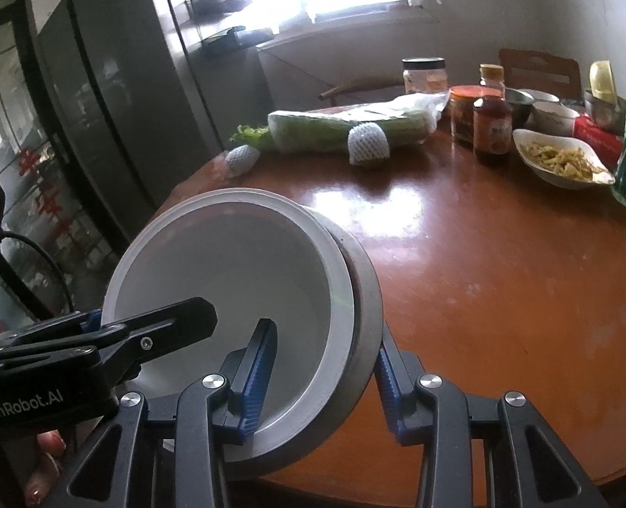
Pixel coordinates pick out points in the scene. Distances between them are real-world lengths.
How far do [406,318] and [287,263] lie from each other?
14.0 centimetres

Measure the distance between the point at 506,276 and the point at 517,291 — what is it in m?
0.019

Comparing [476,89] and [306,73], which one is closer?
[476,89]

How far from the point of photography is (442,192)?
13.29 inches

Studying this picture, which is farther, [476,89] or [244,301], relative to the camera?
[476,89]

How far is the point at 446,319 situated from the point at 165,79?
105.8 cm

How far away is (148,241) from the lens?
11.8 cm

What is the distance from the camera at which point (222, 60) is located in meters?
0.943

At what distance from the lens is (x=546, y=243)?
0.759 feet

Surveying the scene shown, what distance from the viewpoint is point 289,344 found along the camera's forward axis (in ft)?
0.415

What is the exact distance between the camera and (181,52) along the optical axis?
28.83 inches

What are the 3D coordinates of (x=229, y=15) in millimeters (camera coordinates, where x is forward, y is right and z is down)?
(920, -395, -1081)

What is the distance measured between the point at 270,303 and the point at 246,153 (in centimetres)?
43.3

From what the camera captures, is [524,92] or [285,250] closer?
[285,250]

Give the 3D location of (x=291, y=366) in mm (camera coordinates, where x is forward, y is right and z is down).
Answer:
(121, -10, 50)

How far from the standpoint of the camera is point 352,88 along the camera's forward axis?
1.180 metres

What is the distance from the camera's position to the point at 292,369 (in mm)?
119

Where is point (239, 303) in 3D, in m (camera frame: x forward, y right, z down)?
(0.139, -0.037, 0.025)

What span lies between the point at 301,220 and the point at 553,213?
0.333 meters

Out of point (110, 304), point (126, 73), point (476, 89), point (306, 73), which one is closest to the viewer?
point (110, 304)

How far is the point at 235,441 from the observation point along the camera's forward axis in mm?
65

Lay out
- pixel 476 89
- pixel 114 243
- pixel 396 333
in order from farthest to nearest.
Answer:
pixel 114 243
pixel 476 89
pixel 396 333

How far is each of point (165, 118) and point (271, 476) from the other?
1.108m
